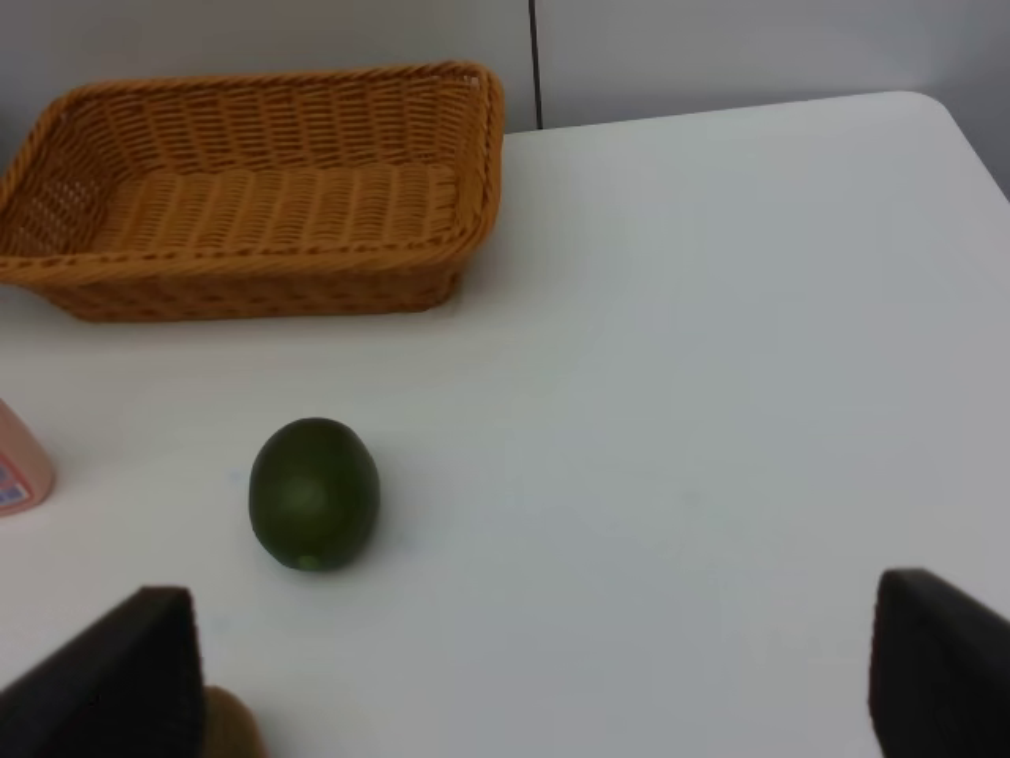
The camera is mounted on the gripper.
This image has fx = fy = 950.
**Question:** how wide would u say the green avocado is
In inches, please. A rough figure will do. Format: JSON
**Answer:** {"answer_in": 2}

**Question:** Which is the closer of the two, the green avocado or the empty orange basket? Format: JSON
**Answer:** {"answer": "green avocado"}

